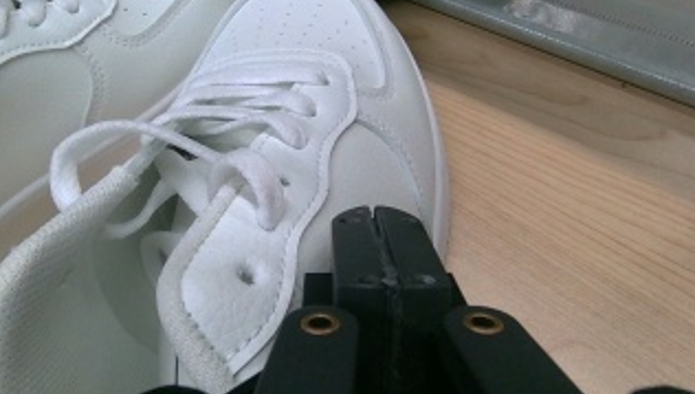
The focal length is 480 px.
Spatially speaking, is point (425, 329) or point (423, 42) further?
point (423, 42)

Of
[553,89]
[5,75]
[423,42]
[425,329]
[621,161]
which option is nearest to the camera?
[425,329]

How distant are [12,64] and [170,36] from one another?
0.062m

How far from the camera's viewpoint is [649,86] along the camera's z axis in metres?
0.207

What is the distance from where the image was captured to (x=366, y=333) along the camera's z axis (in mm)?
81

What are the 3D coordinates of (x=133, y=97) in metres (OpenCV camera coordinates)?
(-0.093, -0.043, 0.207)

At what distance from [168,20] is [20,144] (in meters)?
0.079

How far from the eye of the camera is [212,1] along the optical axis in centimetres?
21.9

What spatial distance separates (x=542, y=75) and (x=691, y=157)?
69mm

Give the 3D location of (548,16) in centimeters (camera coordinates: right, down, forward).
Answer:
(9.6, -8.5, 23.4)

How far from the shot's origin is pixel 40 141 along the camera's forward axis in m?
0.191

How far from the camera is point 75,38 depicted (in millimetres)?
188

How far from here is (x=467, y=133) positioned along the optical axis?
214 millimetres

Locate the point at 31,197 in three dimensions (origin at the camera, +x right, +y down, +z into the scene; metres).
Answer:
(-0.136, 0.000, 0.201)

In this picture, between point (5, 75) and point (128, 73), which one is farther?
point (128, 73)

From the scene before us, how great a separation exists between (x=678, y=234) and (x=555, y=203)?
0.140 feet

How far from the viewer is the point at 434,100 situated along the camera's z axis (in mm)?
227

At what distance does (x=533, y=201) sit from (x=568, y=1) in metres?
0.111

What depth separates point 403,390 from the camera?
0.080 m

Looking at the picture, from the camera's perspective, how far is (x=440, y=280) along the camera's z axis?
0.267 feet

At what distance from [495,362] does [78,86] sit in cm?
19.3

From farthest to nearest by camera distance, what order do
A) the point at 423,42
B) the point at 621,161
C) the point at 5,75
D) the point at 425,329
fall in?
the point at 423,42 → the point at 621,161 → the point at 5,75 → the point at 425,329

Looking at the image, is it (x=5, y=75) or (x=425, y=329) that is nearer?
(x=425, y=329)
